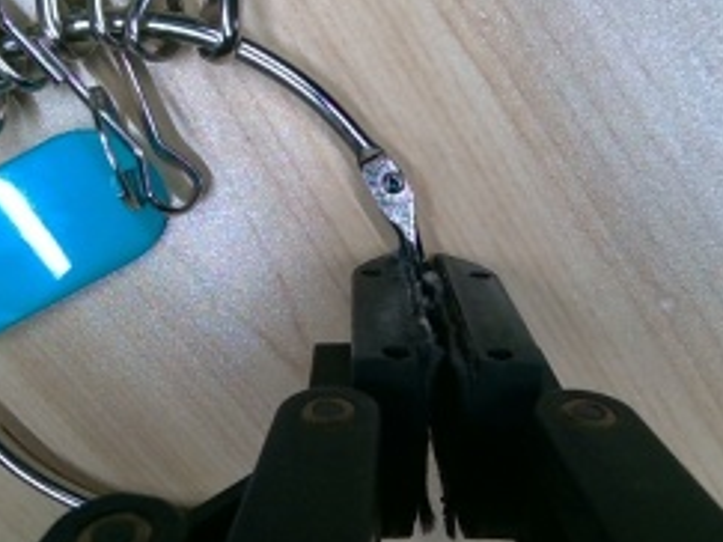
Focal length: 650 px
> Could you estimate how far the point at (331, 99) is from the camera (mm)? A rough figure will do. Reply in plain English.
From the lens, the point at (331, 99) is about 100 mm away.
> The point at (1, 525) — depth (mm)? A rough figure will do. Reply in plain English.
The z-distance from the camera to the point at (1, 525) is 127 mm.
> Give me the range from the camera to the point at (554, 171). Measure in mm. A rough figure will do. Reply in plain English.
The point at (554, 171) has a depth from the camera of 104 mm.
